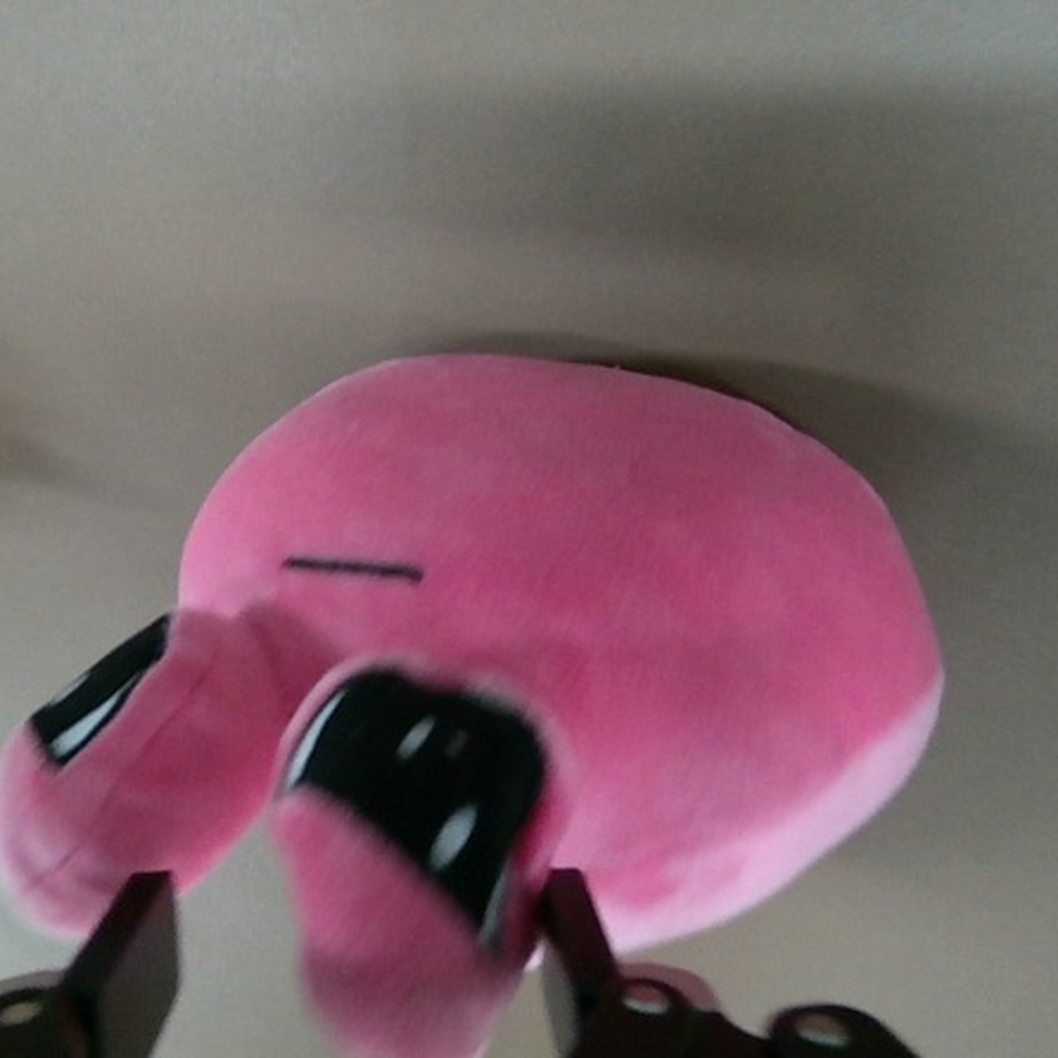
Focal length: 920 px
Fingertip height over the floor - 15.9 centimetres
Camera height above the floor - 25.8 centimetres
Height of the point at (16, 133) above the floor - 0.0 centimetres
